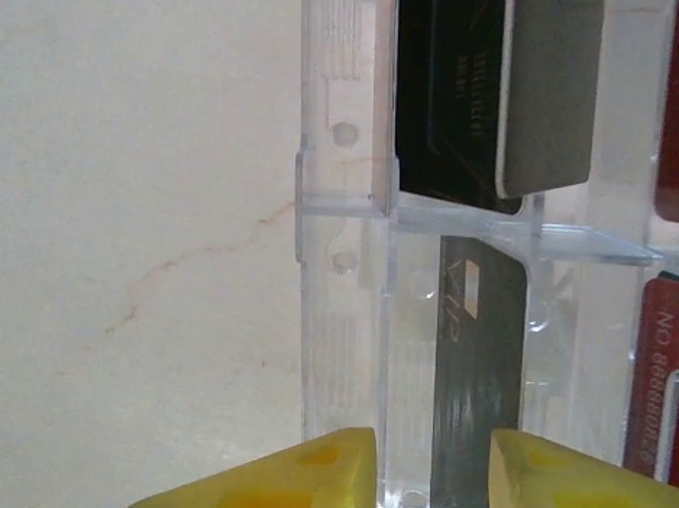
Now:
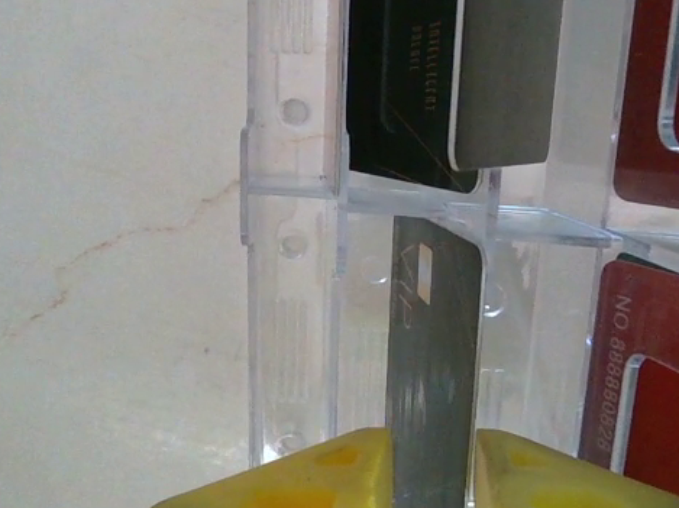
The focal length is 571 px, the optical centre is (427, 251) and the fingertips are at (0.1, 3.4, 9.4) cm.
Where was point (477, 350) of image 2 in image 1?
[522, 364]
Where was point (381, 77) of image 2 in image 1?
[430, 104]
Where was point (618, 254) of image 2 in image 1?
[659, 272]
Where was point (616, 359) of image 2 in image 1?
[658, 374]
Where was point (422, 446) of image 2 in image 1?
[470, 456]
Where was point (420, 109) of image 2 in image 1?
[466, 134]
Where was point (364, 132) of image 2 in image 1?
[412, 155]
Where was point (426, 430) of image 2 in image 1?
[473, 440]
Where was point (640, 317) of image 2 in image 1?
out of view
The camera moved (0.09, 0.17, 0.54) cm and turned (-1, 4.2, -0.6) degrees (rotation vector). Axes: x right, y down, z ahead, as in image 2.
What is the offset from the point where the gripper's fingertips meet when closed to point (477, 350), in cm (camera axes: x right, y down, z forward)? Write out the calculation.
In image 1: (522, 364)
Lens distortion: small
Corrected for the turn = (522, 364) rotated by (1, -4.2, 0.6) degrees = (478, 353)
Parallax in y = 353 - 350 = 3 px, too small to triangulate
Depth: about 8.6 cm
Right of the camera = (x - centre x) * depth / focal length = (477 - 427) * 8.6 / 571 = 0.8 cm
Down from the camera = (y - centre y) * depth / focal length = (350 - 251) * 8.6 / 571 = 1.5 cm
Offset = (right, down, depth) - fingertips = (0.8, 1.5, 8.6) - (0.1, 3.4, 9.4) = (0.7, -1.9, -0.8) cm
Would closing now pinch that exact spot? no
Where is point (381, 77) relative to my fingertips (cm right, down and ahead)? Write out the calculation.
In image 1: (430, 104)
Lens distortion: small
Corrected for the turn = (430, 104) rotated by (1, -4.2, 0.6) degrees = (390, 93)
Parallax in y = 93 - 77 = 16 px
Pixels from centre = 93 - 251 = -158 px
Depth = (focal length * move down - pixels from centre * move ahead) / parallax = (571 * 0.17 - (-158) * 0.54) / 16 = (97.07 - (-85.32)) / 16 = 182.39 / 16 = 11.4 cm
Right of the camera = (x - centre x) * depth / focal length = (381 - 427) * 11.4 / 571 = -0.9 cm
Down from the camera = (y - centre y) * depth / focal length = (77 - 251) * 11.4 / 571 = -3.5 cm
Offset = (right, down, depth) - fingertips = (-0.9, -3.5, 11.4) - (0.1, 3.4, 9.4) = (-1.0, -6.9, 2.0) cm
Would closing now pinch that exact spot? no
